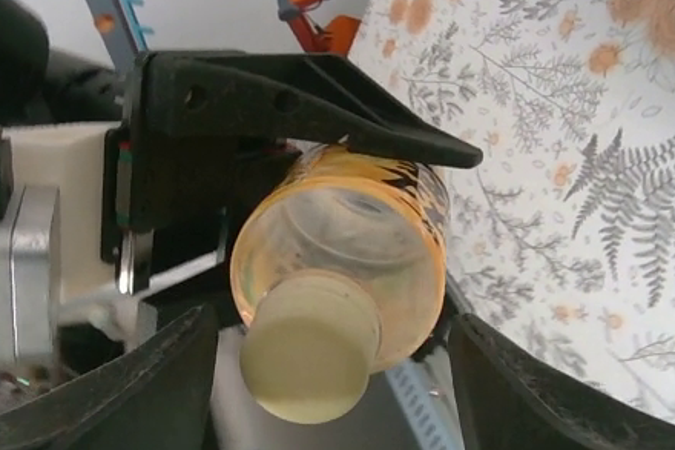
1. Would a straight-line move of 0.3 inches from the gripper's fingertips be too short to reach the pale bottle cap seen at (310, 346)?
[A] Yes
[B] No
[A]
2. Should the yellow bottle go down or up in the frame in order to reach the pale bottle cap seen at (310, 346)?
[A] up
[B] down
[B]
